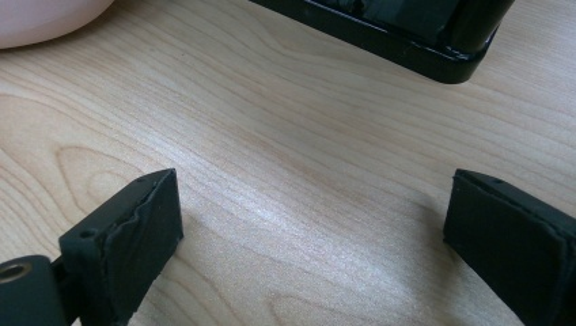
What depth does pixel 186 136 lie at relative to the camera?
11.6 cm

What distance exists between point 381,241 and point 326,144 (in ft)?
0.13

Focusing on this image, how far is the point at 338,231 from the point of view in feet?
0.32

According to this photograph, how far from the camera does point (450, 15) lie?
0.12 m

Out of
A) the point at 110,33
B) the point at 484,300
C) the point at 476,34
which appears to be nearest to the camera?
the point at 484,300

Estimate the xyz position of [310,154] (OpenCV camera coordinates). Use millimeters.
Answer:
(9, -3, 112)

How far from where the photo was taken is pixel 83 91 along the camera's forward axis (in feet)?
0.42

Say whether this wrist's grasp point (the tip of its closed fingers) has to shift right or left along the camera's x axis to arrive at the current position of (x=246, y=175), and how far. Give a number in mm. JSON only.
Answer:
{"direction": "left", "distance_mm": 24}

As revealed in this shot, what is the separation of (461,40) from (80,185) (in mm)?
154

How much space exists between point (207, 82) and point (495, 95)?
0.405ft

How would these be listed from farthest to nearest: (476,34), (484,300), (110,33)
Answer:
(110,33)
(476,34)
(484,300)

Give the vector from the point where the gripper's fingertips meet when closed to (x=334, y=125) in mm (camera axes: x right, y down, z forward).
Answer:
(10, -21, 5)

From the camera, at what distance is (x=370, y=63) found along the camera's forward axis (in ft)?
0.44

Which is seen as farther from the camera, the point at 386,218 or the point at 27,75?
the point at 27,75

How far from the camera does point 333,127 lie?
11.7 cm

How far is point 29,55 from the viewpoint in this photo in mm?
137

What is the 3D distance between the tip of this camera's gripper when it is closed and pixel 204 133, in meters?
0.04

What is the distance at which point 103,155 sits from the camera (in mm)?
112

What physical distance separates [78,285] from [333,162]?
0.08 m

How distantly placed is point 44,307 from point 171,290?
0.05 meters

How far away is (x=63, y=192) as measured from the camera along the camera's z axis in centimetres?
10.5

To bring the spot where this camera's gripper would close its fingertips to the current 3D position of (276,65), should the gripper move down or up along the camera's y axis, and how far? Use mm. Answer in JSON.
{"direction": "up", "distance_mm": 50}

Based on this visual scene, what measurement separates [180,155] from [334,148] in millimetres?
59

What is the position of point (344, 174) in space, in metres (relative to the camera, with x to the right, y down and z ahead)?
(0.021, 0.004, 0.108)

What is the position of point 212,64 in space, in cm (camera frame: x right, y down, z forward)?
(-3.4, -4.5, 13.4)

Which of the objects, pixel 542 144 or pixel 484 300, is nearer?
pixel 484 300

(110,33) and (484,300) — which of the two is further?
(110,33)
